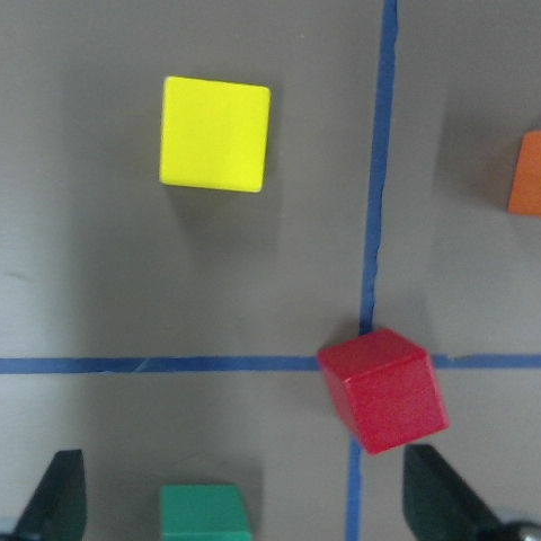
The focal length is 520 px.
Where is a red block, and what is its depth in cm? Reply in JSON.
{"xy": [380, 378], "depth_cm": 27.9}
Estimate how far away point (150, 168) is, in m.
0.296
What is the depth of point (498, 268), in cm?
32.4
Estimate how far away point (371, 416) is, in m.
0.282
